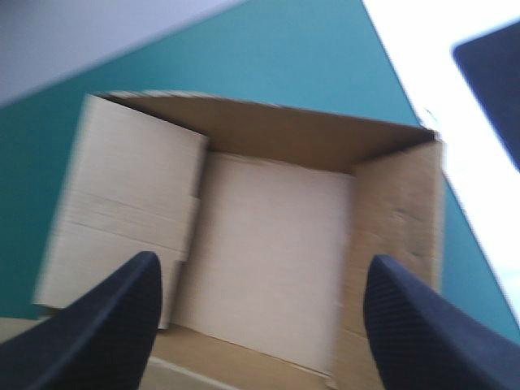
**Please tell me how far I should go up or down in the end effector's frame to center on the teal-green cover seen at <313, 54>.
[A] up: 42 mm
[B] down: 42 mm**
A

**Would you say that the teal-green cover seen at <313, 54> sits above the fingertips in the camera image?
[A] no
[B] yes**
B

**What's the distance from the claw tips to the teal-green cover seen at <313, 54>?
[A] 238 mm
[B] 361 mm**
B

